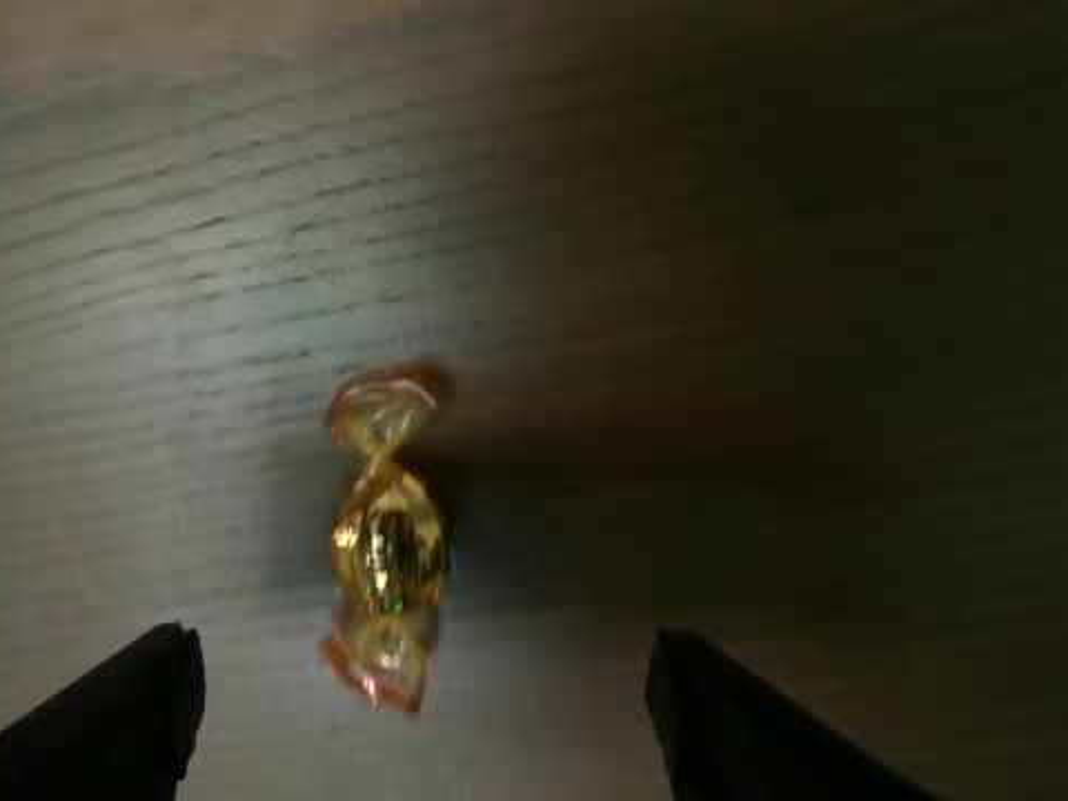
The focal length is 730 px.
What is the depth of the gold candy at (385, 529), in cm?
12.3
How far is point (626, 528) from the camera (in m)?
0.133
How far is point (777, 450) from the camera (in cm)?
12.9
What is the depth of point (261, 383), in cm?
12.9
